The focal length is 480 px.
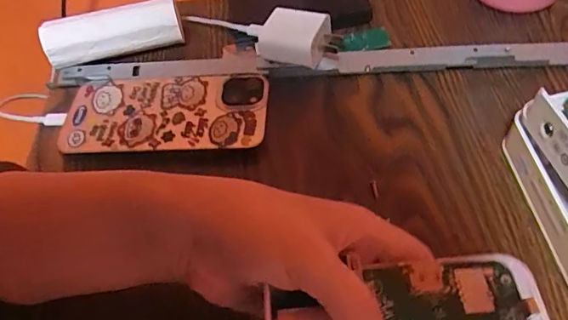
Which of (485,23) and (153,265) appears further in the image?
(485,23)

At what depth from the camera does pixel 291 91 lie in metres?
0.346

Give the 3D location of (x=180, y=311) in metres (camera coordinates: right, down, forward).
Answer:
(-0.057, 0.083, 0.266)

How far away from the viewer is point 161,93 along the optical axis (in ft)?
1.151

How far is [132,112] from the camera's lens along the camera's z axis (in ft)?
1.124

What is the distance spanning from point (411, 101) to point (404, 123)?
0.021 meters

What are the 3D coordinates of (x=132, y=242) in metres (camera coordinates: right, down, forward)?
(-0.070, 0.038, 0.222)

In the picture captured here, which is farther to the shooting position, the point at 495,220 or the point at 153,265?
the point at 495,220

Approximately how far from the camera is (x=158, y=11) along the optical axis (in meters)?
0.356

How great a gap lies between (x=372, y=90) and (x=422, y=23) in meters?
0.102

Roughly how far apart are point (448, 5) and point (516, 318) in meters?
0.291

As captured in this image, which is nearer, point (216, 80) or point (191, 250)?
point (191, 250)

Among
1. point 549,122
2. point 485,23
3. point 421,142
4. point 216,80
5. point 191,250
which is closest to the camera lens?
point 191,250

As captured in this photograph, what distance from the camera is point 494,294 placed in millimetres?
208

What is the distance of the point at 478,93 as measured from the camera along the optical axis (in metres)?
0.341

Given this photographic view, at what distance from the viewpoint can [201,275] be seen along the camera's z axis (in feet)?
0.679

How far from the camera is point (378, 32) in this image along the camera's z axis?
0.373 m

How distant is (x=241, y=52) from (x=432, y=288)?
24.2 centimetres

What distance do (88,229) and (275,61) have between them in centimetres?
19.0

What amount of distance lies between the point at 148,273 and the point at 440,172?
18.7cm

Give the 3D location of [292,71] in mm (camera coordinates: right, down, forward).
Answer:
(6, -65, 353)

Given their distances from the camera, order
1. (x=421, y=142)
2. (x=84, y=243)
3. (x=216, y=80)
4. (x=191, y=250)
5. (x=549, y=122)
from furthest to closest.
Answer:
1. (x=216, y=80)
2. (x=421, y=142)
3. (x=549, y=122)
4. (x=84, y=243)
5. (x=191, y=250)

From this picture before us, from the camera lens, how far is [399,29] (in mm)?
396
